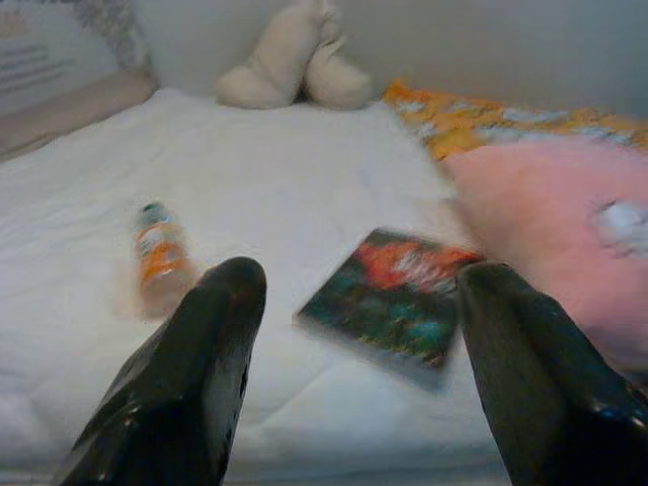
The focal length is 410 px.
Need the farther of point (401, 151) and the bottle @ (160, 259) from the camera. Point (401, 151)
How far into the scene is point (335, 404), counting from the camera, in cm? 34.2cm
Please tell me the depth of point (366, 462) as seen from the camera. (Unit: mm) 338mm
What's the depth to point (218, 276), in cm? 8.7cm
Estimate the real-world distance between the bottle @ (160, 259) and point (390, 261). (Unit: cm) 24.7cm
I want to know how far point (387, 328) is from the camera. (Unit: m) 0.382m
